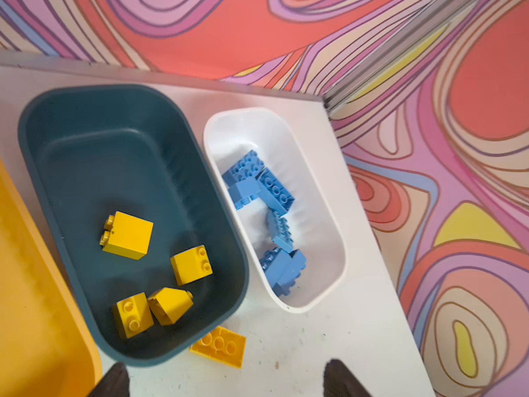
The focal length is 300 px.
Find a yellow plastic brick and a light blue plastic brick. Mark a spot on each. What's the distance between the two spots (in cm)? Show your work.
Yellow plastic brick: at (135, 321), depth ≈ 27.3 cm
Light blue plastic brick: at (278, 228), depth ≈ 40.5 cm
Difference in the image plane ≈ 17.1 cm
Depth difference = 40.5 − 27.3 = 13.2 cm
Distance = √(difference in the image plane² + depth difference²) = √(17.1² + 13.2²) = 21.6 cm
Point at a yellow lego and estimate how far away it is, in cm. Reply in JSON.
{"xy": [221, 345], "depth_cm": 32.7}
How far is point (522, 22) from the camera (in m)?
0.44
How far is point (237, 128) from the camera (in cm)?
42.8
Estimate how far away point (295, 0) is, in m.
0.42
